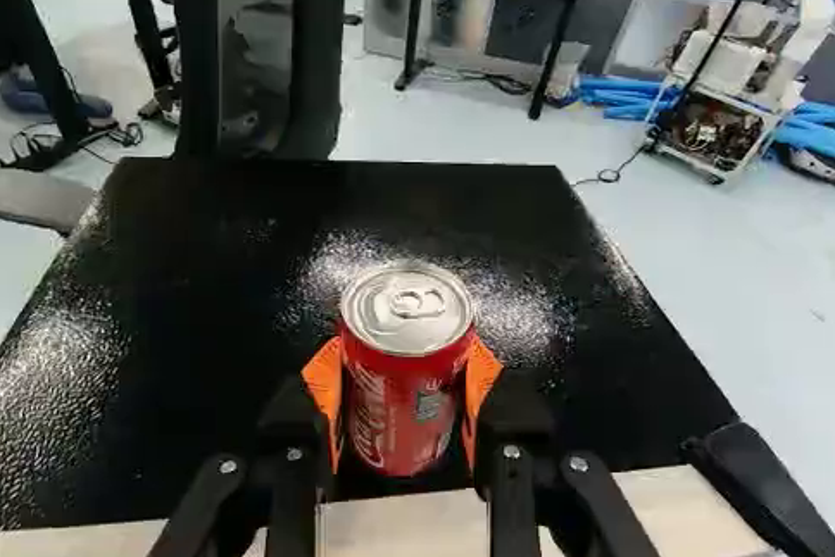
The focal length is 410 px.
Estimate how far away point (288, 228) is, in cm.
35.7
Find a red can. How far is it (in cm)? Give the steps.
Pixel: (408, 311)
Edges: (349, 369), (459, 369)
Size in the image = 459 − 349 = 110 px
Actual size ≈ 4.5 cm
Distance from the camera = focal length × actual size ÷ size in the image = 410 × 4.5 ÷ 110 = 16.8 cm
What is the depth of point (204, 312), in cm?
28.7
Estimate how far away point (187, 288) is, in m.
0.30
